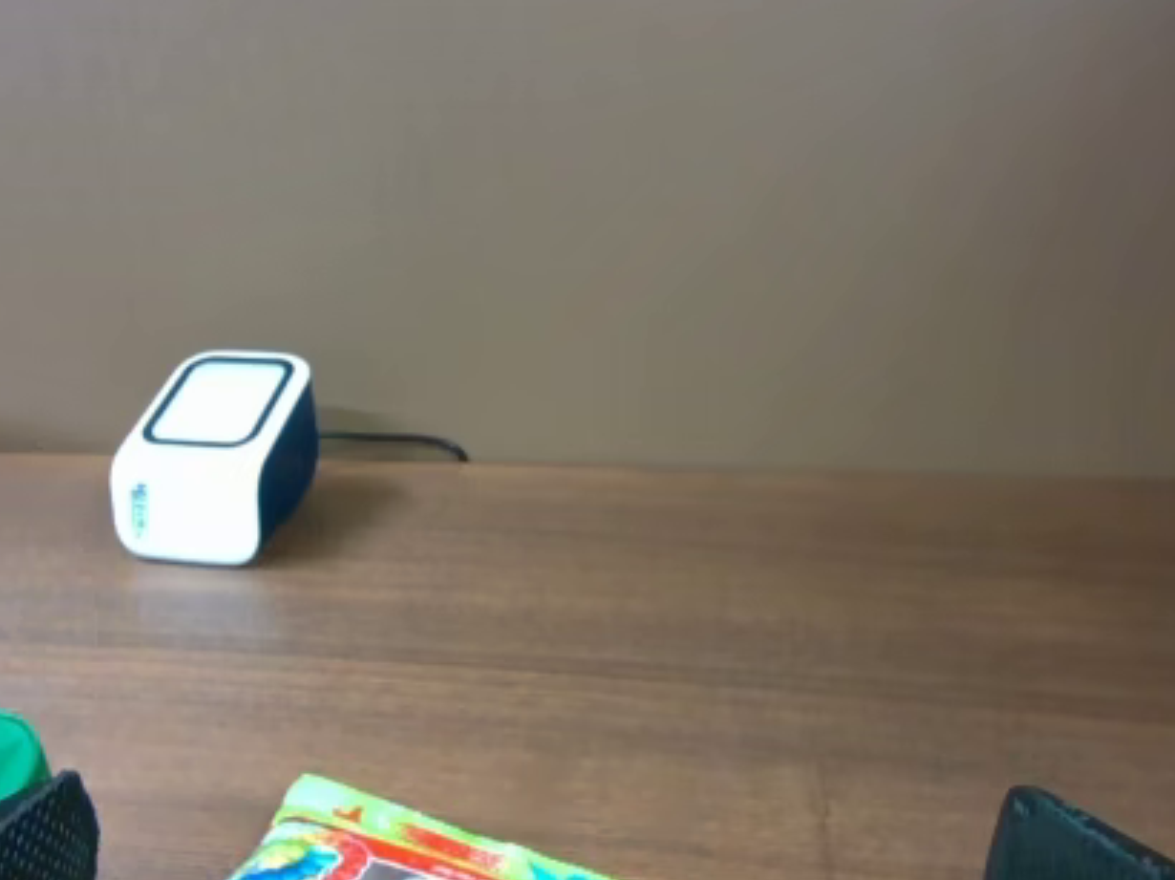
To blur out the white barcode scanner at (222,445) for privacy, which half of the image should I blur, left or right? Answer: left
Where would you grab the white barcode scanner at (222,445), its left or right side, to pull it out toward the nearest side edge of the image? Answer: left
